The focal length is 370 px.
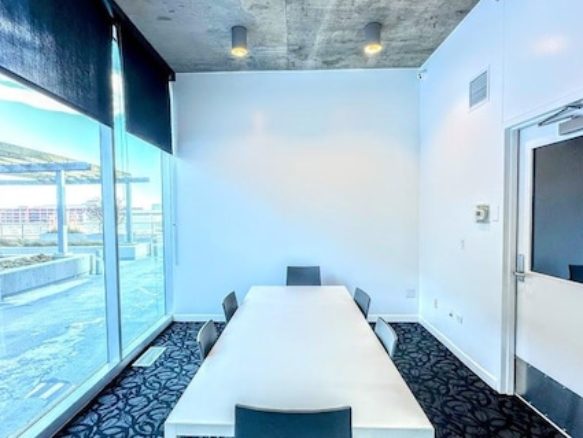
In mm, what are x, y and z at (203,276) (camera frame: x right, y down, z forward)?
(-1140, 754, 4673)

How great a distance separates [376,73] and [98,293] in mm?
3992

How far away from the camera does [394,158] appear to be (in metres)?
4.66

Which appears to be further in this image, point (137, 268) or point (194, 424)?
point (137, 268)

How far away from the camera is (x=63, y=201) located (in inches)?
110

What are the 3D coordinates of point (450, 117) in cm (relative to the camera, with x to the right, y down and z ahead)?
(163, -104, 384)

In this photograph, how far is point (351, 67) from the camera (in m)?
4.58

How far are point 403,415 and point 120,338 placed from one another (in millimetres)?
2838

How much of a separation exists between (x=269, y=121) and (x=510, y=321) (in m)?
3.33

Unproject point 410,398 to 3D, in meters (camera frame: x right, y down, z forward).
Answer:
(0.48, 0.73, 1.48)

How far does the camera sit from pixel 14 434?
216cm

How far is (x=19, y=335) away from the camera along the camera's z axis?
7.63ft

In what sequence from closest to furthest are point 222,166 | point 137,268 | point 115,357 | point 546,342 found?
point 546,342
point 115,357
point 137,268
point 222,166

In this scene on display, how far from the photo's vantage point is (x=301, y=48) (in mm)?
4036

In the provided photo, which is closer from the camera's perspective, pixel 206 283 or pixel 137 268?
pixel 137 268

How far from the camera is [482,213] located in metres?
3.17

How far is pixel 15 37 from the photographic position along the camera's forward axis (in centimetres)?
199

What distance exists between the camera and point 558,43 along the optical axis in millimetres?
2341

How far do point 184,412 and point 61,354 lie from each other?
2049 mm

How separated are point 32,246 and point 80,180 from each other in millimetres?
777

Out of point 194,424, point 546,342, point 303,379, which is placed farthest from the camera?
point 546,342

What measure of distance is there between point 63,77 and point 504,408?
154 inches

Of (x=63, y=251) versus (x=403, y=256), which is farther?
(x=403, y=256)
